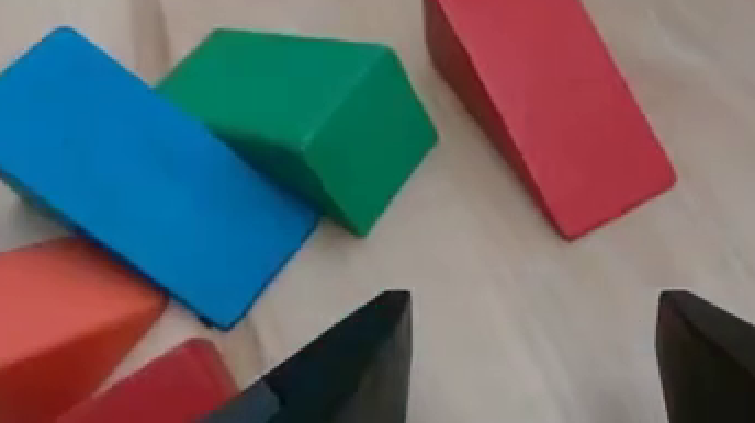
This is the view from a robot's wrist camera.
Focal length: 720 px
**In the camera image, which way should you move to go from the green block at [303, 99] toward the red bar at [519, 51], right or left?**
right

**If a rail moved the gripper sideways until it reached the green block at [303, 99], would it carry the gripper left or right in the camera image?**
left

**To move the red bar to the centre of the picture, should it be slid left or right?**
left

